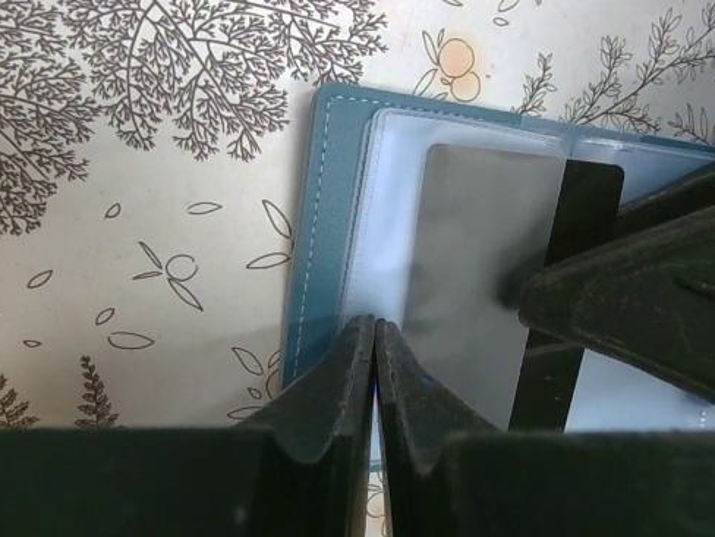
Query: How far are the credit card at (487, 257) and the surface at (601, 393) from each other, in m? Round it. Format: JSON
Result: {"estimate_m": 0.07}
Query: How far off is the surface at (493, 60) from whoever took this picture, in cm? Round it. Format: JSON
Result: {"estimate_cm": 15}
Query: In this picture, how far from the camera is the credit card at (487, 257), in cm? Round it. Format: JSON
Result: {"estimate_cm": 16}
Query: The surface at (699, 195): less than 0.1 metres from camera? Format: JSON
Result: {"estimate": false}
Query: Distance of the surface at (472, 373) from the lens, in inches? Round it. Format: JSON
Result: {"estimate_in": 7}
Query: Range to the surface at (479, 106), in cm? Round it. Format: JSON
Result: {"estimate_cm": 15}
